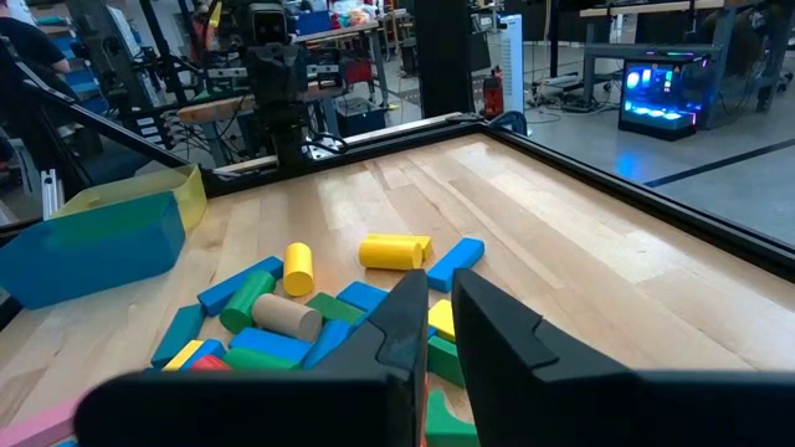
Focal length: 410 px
- Will moving the gripper forward by 0.059 meters overshoot the green block @ x=442, y=352 at the fingertips?
- No
- Could the fingertips reach the long blue block @ x=214, y=298 by traveling at most 0.2 meters in a straight line?
- No
- Would the green block @ x=442, y=352 need to move right to be level horizontally with the gripper, the gripper staying put?
- No
